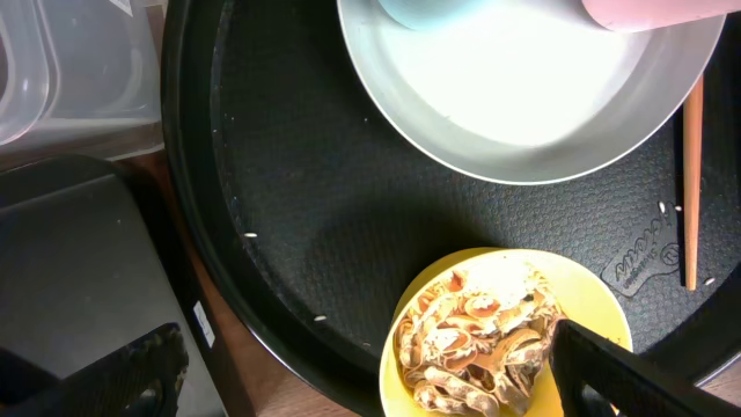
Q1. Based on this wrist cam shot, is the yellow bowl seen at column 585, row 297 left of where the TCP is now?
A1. Nope.

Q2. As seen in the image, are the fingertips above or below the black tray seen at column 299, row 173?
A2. Below.

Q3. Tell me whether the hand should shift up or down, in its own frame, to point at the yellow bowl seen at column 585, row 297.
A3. Down.

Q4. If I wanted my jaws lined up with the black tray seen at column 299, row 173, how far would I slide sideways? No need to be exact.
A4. Left: 38 millimetres.

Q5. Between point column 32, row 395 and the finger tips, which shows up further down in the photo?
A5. Point column 32, row 395.

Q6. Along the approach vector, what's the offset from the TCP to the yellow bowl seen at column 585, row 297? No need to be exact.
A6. ~78 millimetres.

